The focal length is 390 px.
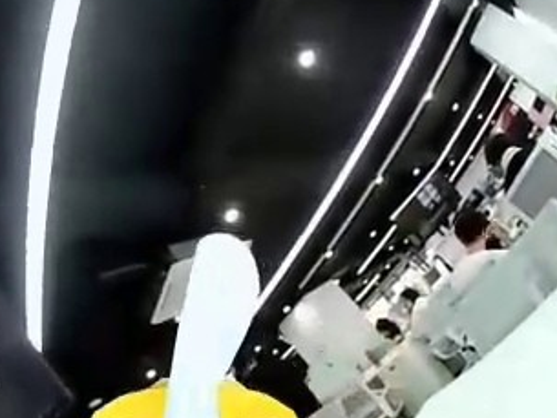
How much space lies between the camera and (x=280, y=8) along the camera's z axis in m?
2.528

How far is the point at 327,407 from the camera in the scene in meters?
2.251

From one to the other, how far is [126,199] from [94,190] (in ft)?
0.997

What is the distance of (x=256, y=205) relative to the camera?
3884 millimetres

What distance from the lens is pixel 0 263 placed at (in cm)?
227.3

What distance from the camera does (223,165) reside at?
3.225m

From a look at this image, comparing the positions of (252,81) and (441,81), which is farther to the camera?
(441,81)

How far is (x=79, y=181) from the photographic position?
2.386m

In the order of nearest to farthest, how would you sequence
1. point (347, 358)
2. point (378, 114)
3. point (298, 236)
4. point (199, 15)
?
point (199, 15)
point (378, 114)
point (298, 236)
point (347, 358)

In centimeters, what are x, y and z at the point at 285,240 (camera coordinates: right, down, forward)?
(9.4, 37.9, 473.6)

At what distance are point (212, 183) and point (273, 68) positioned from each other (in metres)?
1.106

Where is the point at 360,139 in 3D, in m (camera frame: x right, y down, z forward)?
(0.918, -0.747, 4.124)

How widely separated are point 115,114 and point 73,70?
44.9 centimetres

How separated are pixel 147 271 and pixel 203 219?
2.354ft

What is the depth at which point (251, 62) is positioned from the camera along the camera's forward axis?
8.906 ft

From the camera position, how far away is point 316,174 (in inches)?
166.17

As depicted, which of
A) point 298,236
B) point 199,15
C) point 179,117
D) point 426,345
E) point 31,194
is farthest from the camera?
point 298,236

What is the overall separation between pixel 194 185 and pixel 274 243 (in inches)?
68.37

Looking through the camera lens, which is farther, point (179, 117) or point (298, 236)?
point (298, 236)

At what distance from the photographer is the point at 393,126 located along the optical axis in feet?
16.202

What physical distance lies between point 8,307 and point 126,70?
1.827 m

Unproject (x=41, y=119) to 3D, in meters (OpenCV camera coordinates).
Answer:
(-1.081, -0.429, 1.505)
